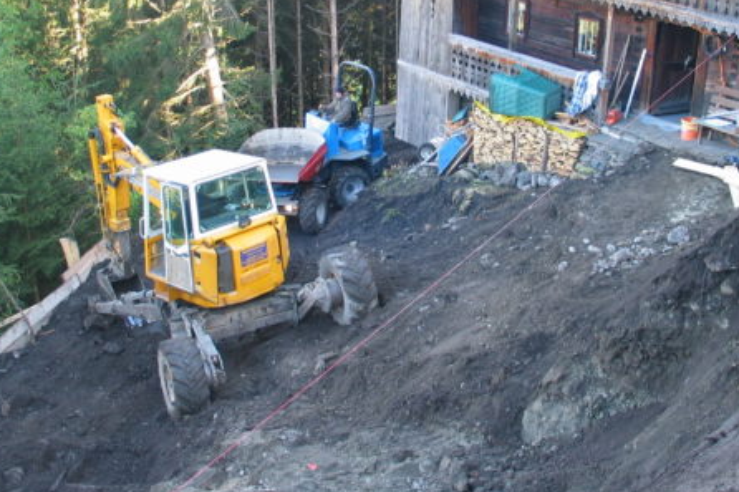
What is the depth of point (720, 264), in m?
10.484
